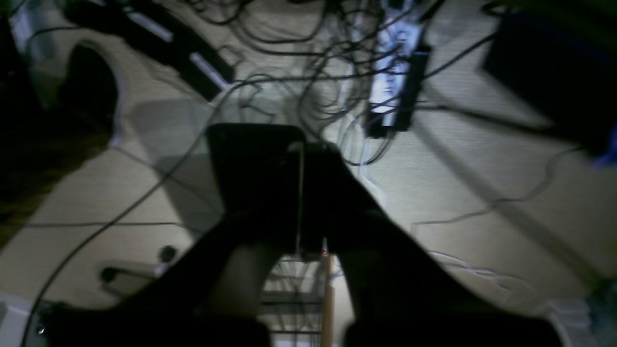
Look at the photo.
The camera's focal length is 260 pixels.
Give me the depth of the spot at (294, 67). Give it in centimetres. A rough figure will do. 32
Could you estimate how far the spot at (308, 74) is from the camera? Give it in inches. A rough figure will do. 13
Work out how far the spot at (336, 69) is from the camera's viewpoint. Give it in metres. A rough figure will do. 0.32
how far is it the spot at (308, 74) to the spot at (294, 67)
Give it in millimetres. 19
